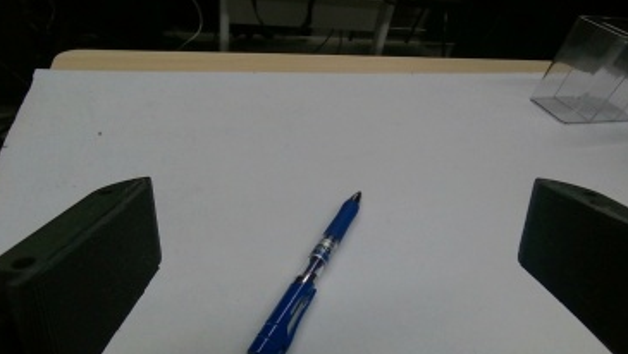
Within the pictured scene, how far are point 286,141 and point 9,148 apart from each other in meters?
0.200

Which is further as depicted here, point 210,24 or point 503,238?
point 210,24

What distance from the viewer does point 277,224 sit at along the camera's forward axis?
24.6 cm

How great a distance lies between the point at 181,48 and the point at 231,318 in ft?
6.287

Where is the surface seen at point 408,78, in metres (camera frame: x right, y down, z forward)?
(0.117, -0.122, 0.464)

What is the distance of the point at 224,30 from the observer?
5.191 feet

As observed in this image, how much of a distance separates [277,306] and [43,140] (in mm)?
218

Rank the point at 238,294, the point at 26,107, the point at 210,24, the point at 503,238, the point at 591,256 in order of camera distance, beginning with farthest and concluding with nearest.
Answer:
the point at 210,24
the point at 26,107
the point at 503,238
the point at 238,294
the point at 591,256

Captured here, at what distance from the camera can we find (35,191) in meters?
0.234

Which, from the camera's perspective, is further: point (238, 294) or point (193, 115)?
point (193, 115)

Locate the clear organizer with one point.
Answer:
[609, 71]

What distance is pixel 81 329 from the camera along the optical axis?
0.203 feet

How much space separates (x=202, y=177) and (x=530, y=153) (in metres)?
0.315

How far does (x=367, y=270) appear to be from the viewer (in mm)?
228

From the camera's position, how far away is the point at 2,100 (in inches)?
49.33

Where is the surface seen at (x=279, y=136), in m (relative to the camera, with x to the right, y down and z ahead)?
(-0.030, -0.035, 0.325)

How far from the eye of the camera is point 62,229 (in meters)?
0.065

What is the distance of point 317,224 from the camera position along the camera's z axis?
0.826ft
